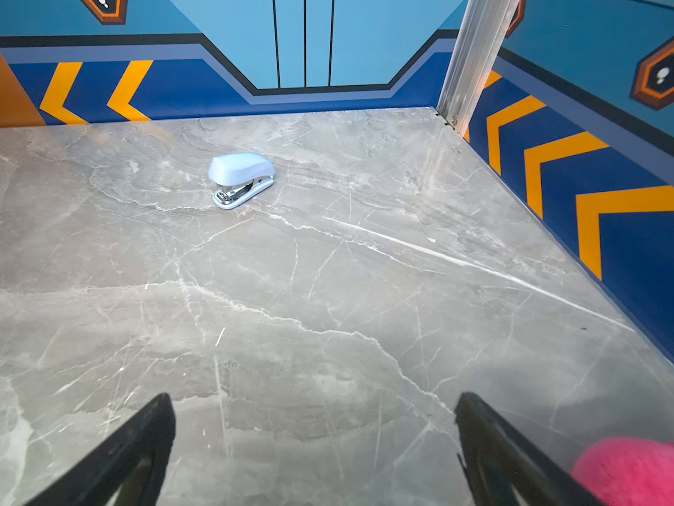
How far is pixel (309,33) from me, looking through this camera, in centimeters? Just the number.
35.9
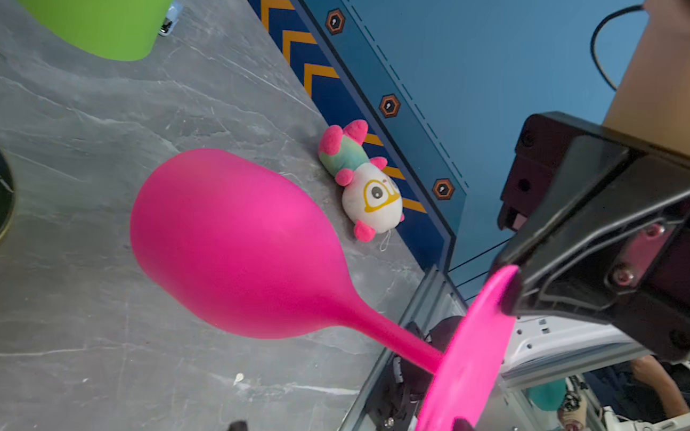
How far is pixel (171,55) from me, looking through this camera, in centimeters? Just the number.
51.2
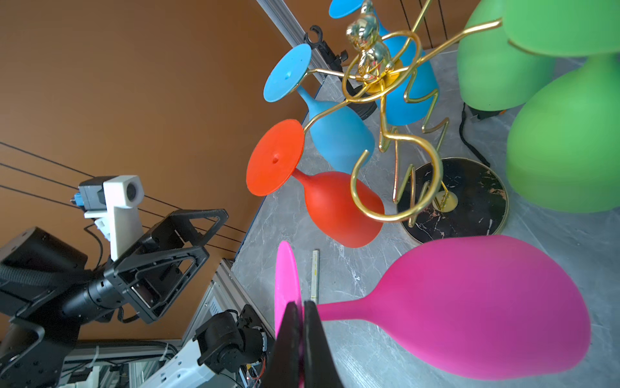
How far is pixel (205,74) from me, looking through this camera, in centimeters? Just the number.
59.3
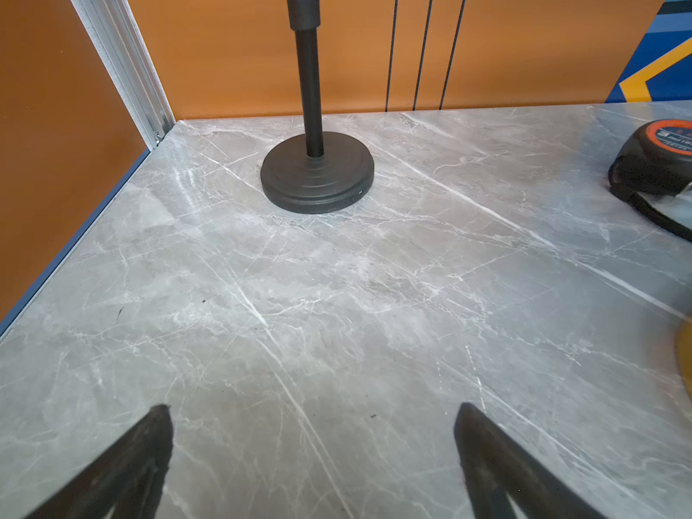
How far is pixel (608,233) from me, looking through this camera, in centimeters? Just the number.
23.9
